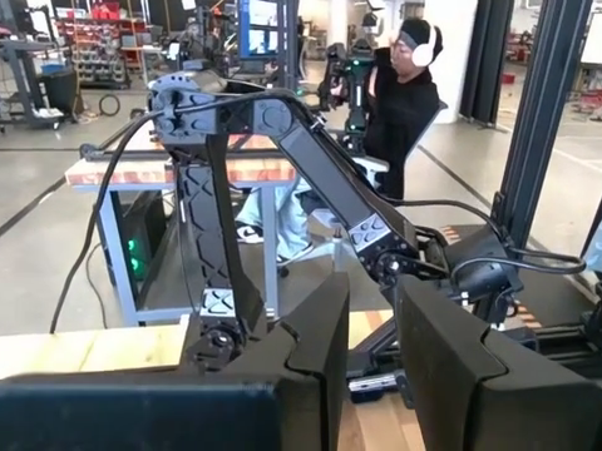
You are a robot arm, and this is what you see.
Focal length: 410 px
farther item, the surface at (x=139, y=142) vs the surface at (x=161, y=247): the surface at (x=161, y=247)
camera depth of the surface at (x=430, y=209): 3.25 m
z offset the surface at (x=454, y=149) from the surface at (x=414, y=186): 1.07 m
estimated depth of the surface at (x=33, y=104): 5.01 m
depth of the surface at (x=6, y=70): 5.10 m
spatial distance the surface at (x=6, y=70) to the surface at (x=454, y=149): 5.40 m
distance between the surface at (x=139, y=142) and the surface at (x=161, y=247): 0.70 m
